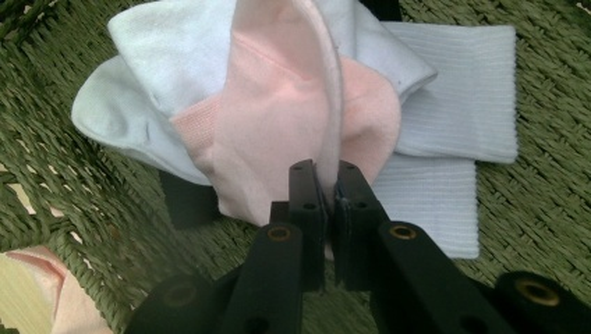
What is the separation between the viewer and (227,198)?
13.8 centimetres

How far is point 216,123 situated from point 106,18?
135 mm

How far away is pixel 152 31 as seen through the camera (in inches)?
5.28

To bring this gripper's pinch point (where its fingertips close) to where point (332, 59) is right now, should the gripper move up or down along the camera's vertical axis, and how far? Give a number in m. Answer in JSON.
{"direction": "up", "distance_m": 0.039}

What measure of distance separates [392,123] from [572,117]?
0.122m

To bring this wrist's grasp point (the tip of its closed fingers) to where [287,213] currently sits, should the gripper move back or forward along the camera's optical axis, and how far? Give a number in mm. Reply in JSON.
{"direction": "back", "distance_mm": 27}

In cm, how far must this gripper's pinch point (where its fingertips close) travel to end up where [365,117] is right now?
2.9

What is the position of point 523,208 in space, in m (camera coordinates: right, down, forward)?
(0.118, 0.021, 0.156)

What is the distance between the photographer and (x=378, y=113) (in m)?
0.102

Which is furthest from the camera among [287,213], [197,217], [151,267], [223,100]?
[197,217]

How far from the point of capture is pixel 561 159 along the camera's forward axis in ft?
0.503

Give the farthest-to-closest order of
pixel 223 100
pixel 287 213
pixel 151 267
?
pixel 151 267 > pixel 223 100 > pixel 287 213

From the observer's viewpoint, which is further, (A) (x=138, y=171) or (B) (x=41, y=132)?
(A) (x=138, y=171)

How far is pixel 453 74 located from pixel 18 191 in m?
0.198

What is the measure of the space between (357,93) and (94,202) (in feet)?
0.447

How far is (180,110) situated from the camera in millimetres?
139

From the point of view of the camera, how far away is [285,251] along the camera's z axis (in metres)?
0.065

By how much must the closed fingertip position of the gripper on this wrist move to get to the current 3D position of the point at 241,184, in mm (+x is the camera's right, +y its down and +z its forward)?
(-31, 1, 13)

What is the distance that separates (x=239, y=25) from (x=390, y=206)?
10.9cm

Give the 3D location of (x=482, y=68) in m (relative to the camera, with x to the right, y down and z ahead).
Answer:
(0.093, -0.048, 0.148)

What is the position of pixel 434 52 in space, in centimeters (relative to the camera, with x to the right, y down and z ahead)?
(7.0, -5.7, 15.1)

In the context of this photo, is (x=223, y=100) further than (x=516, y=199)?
No

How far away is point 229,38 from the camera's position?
137mm

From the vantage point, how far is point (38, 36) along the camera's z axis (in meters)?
0.195

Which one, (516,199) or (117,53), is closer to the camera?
(516,199)

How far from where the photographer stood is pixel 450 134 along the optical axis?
145mm

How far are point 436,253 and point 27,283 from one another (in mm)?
257
